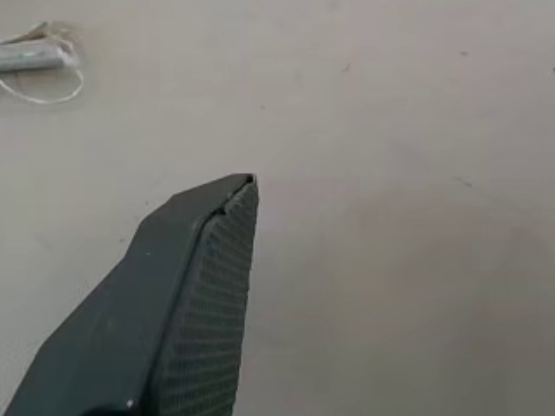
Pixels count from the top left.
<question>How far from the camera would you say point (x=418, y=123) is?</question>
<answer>0.127m</answer>
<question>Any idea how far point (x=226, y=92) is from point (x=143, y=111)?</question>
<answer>0.016m</answer>
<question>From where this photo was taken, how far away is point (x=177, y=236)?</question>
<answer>0.078m</answer>
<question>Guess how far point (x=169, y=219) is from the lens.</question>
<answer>0.083m</answer>
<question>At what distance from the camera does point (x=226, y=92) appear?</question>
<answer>0.133m</answer>
